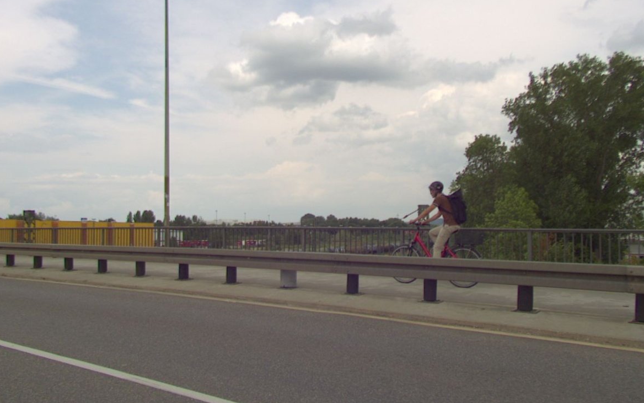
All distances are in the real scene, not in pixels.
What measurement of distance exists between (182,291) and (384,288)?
3641 mm

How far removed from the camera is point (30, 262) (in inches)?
644

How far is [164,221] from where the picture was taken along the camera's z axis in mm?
15585

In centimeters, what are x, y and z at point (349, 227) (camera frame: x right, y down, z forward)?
(58, 54, 1202)

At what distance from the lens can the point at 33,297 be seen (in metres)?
9.67

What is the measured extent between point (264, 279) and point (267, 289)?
4.96ft

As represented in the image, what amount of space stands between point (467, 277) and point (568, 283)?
1.22 metres

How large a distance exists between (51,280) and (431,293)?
27.6ft

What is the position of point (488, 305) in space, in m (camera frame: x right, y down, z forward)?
(2.27, 1.39, 7.72)

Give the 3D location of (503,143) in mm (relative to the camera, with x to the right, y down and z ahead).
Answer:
(26119, -8145, 81535)

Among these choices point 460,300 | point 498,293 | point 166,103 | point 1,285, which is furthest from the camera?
point 166,103

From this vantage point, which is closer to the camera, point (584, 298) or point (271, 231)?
point (584, 298)

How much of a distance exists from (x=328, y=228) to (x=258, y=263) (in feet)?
10.1

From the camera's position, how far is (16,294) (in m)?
10.0

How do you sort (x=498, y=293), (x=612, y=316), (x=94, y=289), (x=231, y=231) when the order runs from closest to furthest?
(x=612, y=316), (x=498, y=293), (x=94, y=289), (x=231, y=231)

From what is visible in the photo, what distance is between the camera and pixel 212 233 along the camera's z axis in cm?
1428

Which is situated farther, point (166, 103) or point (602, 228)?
point (166, 103)

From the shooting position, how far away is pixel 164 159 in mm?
15676

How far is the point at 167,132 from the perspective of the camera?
15.7 metres

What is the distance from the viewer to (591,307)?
747cm

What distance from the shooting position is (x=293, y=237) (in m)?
12.8

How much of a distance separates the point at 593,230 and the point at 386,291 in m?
3.53

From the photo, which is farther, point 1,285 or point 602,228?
point 1,285
